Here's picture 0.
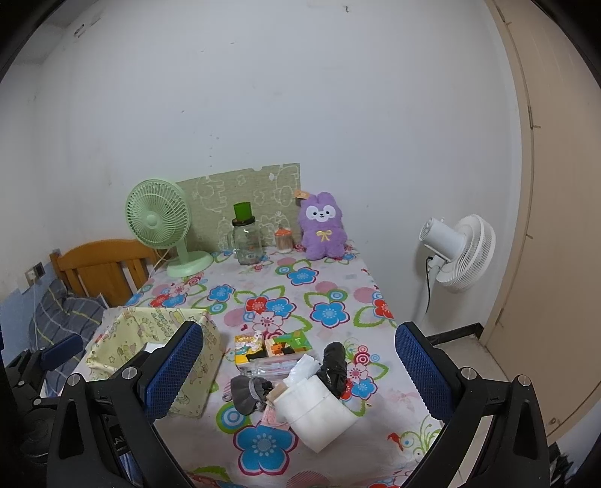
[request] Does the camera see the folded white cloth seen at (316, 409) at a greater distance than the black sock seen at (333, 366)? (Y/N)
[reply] N
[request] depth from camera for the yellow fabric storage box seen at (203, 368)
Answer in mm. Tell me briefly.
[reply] Roughly 302 mm from the viewpoint.
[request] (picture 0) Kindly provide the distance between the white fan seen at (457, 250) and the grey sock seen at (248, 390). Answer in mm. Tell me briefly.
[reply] Around 734 mm.
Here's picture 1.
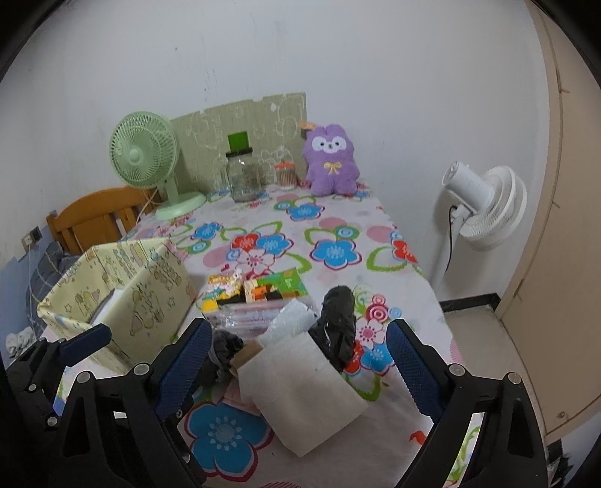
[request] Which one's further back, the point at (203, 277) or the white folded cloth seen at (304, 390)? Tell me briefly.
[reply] The point at (203, 277) is further away.
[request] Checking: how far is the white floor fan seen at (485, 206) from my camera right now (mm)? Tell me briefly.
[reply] I'd say 499 mm.
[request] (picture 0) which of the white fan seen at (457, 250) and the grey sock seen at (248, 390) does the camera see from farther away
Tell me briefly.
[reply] The white fan, by depth.
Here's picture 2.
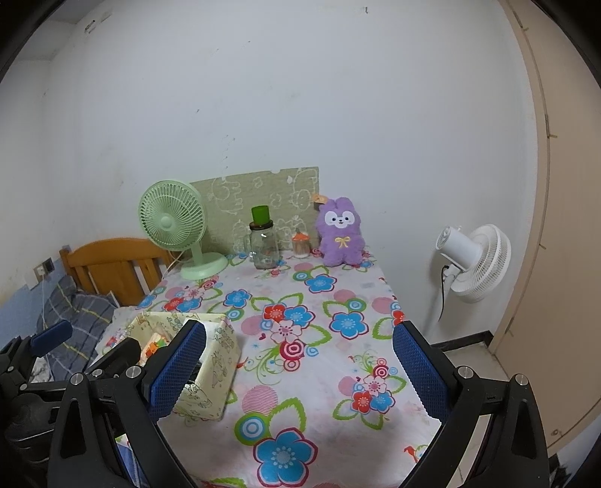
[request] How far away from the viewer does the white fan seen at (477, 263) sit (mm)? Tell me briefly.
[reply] About 599 mm from the camera.
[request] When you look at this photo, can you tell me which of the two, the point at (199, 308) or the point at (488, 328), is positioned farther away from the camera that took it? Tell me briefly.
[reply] Farther: the point at (488, 328)
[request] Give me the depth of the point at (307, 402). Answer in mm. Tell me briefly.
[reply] The depth is 304 mm.
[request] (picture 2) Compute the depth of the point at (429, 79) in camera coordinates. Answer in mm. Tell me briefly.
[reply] It's roughly 536 mm from the lens.
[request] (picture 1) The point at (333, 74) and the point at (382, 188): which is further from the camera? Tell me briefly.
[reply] Looks like the point at (382, 188).
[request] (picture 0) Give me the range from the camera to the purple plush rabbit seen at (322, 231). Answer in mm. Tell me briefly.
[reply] Depth: 687 mm.
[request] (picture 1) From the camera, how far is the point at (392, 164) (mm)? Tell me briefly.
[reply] I'd estimate 656 mm.
